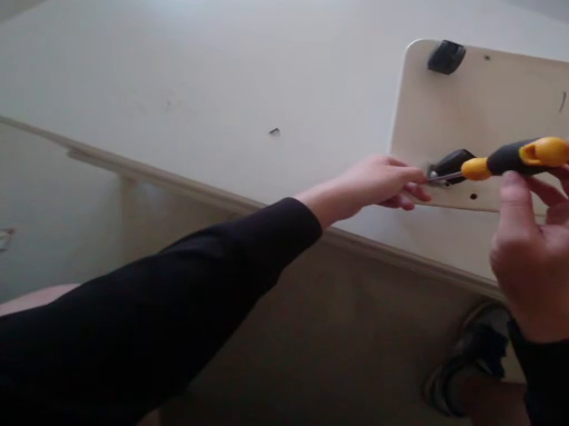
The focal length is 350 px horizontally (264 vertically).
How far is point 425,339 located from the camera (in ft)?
2.678

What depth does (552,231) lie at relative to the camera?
7.06 inches

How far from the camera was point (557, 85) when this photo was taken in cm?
34.9

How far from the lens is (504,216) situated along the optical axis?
0.635 feet

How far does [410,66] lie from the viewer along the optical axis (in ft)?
1.222

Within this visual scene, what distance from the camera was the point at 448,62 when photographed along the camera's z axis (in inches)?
12.93

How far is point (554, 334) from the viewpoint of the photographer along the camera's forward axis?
0.659 feet

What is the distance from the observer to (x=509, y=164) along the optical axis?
20.1 cm

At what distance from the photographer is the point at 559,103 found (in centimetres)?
35.0

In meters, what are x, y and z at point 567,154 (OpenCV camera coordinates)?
(0.163, -0.041, 0.164)
